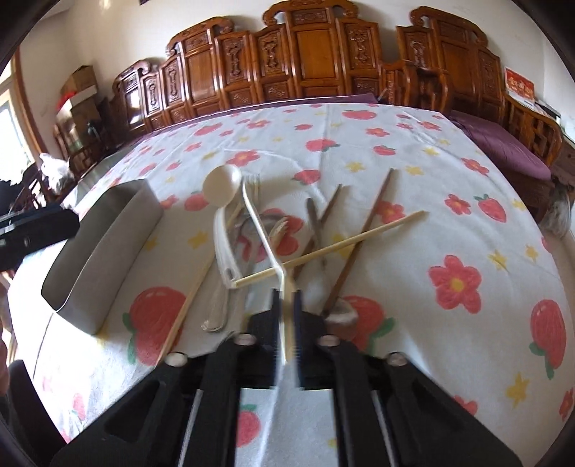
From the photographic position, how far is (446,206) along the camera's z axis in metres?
0.20

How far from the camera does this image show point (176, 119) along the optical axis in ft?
4.01

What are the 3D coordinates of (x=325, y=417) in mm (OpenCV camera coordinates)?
(24, 107, 102)

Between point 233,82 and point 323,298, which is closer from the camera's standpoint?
point 323,298

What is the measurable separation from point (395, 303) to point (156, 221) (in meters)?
0.29

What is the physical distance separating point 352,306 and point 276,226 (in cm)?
10.2

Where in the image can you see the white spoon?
[261,230]

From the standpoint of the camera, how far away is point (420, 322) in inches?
5.11

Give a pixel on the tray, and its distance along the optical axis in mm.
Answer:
(104, 244), 183 mm

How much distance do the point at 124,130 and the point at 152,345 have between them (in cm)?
203.0

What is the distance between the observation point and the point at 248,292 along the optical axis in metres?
0.17

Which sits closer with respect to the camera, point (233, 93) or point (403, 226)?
point (403, 226)

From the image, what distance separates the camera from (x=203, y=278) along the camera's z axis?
0.618ft

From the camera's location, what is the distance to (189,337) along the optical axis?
0.498 ft

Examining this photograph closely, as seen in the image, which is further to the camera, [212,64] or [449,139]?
[212,64]

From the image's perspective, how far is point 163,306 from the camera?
0.571 ft

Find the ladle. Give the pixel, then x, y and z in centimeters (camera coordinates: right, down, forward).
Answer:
(221, 183), at (-7.9, -7.2, 25.5)

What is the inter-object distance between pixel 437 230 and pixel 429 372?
0.13 meters

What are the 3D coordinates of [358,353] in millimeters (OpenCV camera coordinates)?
(26, 40, 70)

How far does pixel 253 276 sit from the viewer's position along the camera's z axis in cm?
16.6
